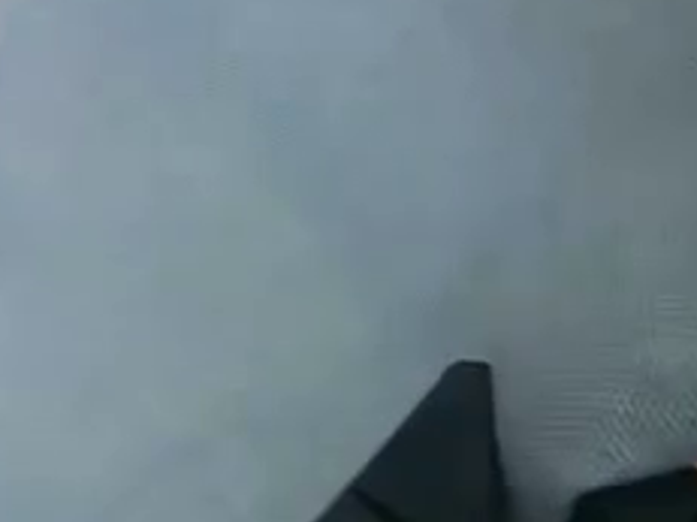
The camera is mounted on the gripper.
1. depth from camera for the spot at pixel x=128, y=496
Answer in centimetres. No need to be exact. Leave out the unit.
15
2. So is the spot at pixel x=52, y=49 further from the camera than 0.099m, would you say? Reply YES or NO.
YES
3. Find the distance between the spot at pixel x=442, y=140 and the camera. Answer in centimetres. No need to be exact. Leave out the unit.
12
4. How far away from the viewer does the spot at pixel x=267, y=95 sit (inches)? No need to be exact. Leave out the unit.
5
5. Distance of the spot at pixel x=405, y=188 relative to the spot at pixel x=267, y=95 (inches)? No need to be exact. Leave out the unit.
1
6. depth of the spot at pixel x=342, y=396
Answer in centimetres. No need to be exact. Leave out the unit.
13
